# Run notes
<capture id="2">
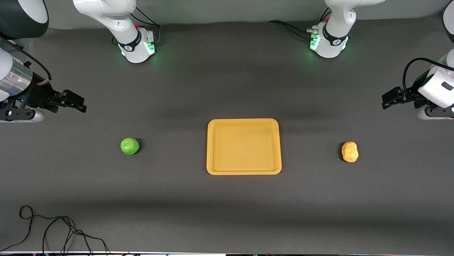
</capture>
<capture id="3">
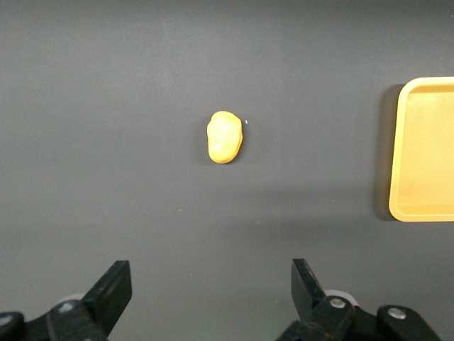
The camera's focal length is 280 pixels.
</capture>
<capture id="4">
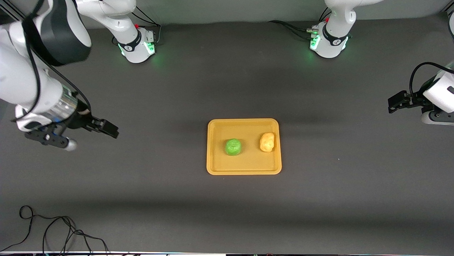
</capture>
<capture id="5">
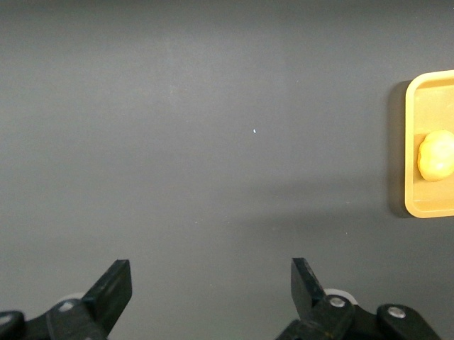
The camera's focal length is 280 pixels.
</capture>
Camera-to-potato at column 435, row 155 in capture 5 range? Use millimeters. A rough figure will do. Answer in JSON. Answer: {"result_mm": 473}
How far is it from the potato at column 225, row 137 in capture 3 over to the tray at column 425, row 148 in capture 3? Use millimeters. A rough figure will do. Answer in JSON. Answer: {"result_mm": 382}
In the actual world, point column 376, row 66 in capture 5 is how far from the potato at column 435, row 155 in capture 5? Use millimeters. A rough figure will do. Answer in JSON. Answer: {"result_mm": 188}
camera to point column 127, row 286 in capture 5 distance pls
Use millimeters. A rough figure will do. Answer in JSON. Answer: {"result_mm": 147}
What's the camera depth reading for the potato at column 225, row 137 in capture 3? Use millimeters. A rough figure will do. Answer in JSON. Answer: {"result_mm": 474}
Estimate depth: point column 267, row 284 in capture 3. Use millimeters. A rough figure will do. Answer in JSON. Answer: {"result_mm": 581}
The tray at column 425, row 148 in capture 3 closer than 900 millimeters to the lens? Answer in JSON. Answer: {"result": true}
